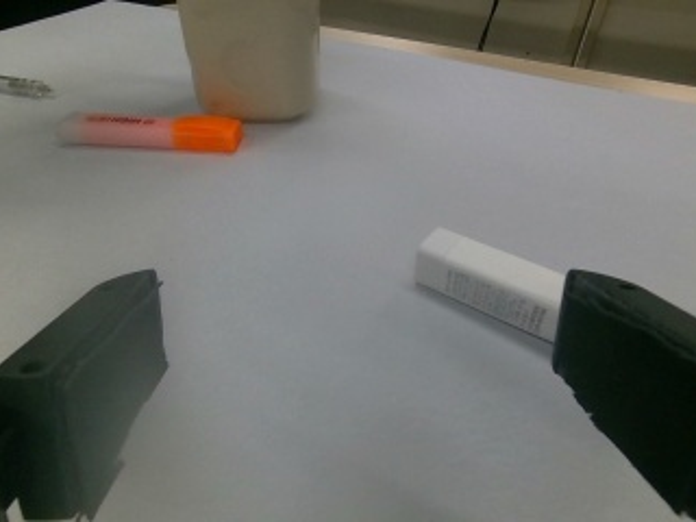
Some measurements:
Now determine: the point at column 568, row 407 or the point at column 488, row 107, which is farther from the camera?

point at column 488, row 107

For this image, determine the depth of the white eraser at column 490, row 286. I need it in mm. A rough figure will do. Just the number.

181

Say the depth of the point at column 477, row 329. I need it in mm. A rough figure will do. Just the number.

187

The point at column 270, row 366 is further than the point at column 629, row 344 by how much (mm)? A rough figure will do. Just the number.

92

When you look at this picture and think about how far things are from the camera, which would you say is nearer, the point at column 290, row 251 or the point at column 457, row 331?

point at column 457, row 331

